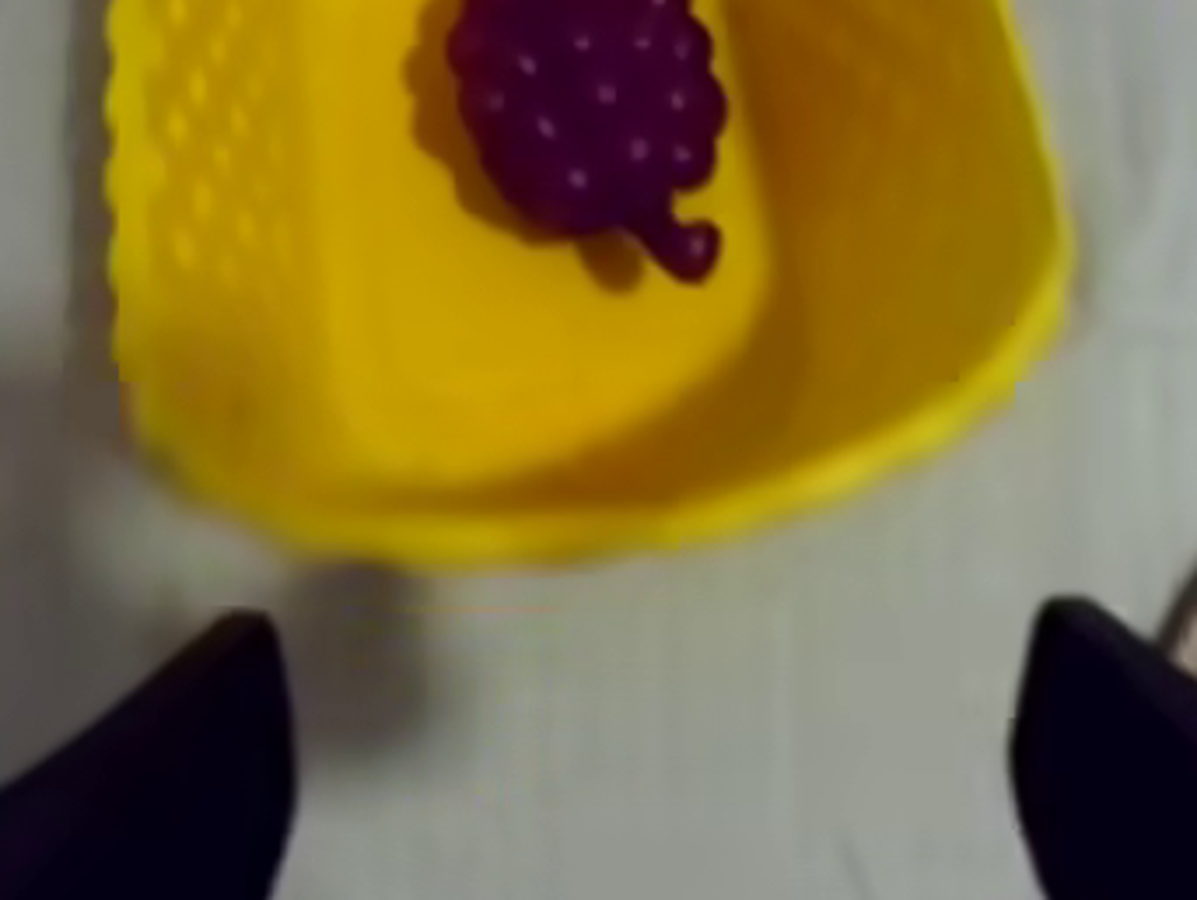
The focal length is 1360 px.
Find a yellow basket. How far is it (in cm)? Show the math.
Location: (918, 29)
Opposite edges: (110, 140), (1044, 140)
Size in the image = 1044 - 110 = 934 px
Real size ≈ 19.3 cm
Distance from the camera = focal length * real size / size in the image = 1360 * 19.3 / 934 = 28.1 cm
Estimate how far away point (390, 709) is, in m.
0.34
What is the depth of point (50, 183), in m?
0.37
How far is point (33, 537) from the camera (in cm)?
34.7
